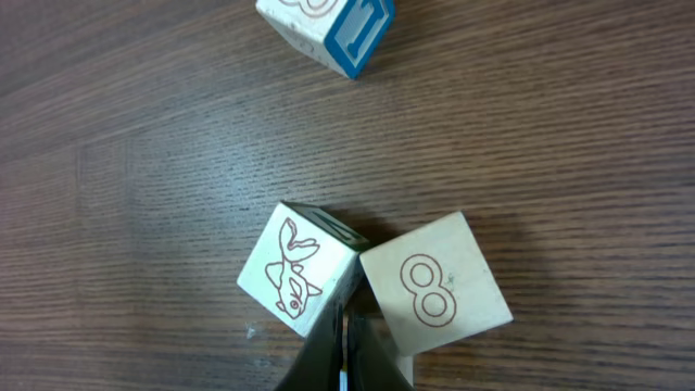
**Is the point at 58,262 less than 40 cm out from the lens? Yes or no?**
yes

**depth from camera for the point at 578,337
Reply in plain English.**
The distance from the camera to the point at 578,337 is 10.4 cm.

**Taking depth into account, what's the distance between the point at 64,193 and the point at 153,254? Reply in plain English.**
The actual distance between the point at 64,193 and the point at 153,254 is close to 7.1 cm.

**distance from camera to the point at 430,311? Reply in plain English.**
The point at 430,311 lies at roughly 9.0 cm from the camera.

